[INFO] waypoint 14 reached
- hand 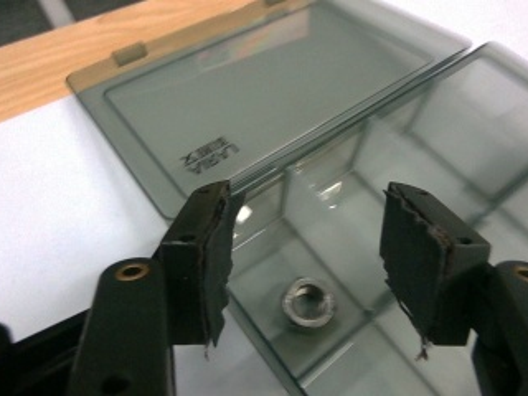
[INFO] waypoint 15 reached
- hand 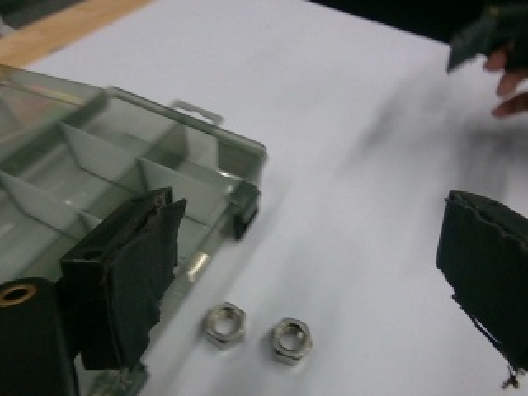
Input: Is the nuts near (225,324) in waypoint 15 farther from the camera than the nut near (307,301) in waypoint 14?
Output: yes
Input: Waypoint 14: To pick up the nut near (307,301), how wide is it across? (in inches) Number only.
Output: 0.9
